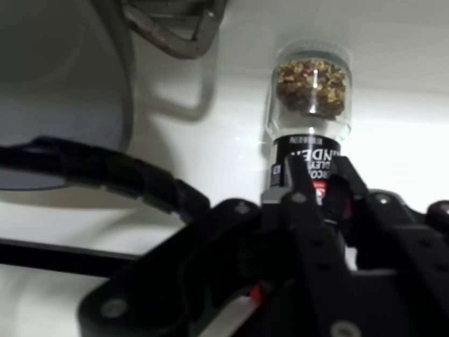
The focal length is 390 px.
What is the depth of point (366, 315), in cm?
7.5
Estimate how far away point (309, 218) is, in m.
0.12
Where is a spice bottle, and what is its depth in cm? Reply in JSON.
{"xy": [308, 116], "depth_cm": 18.1}
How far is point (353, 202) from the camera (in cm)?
14.5
